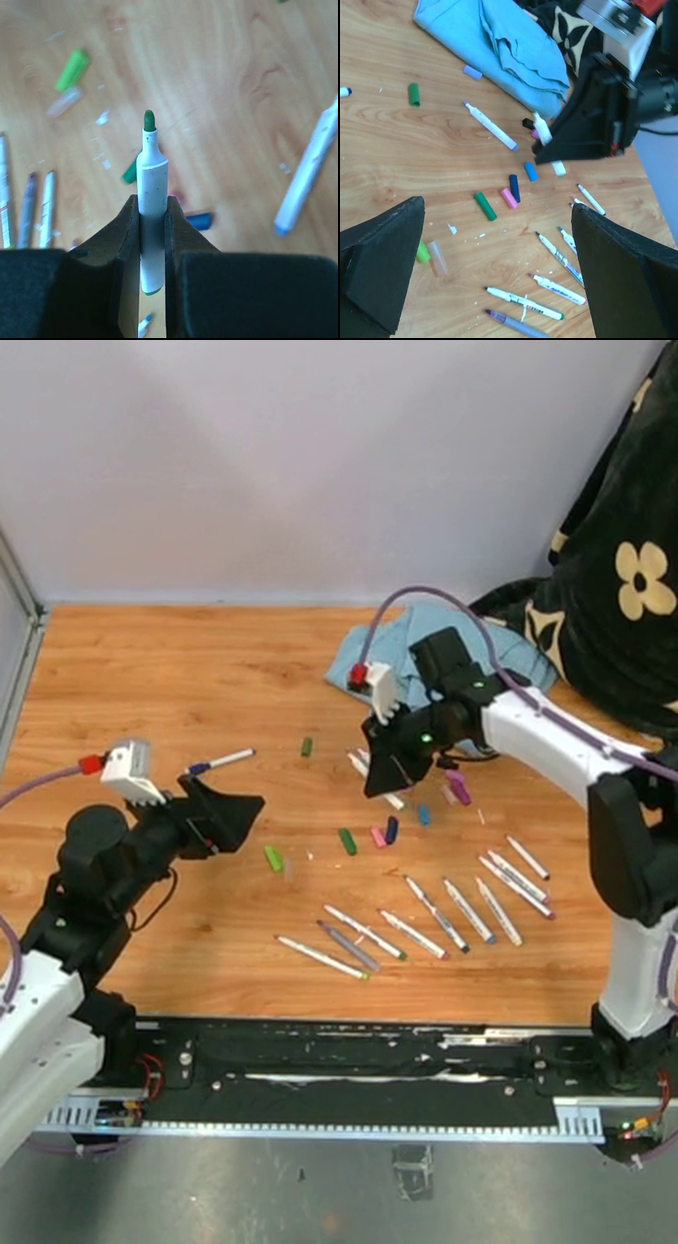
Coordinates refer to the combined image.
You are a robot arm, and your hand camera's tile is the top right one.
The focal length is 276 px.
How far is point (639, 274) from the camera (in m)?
0.08
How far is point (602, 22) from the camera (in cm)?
23.0
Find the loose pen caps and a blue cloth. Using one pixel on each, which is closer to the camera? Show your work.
Loose pen caps: at (514, 188), depth ≈ 40.3 cm
Blue cloth: at (494, 42), depth ≈ 45.6 cm
Compare the depths: 40.3 < 45.6
Closer: loose pen caps
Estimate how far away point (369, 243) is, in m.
0.09
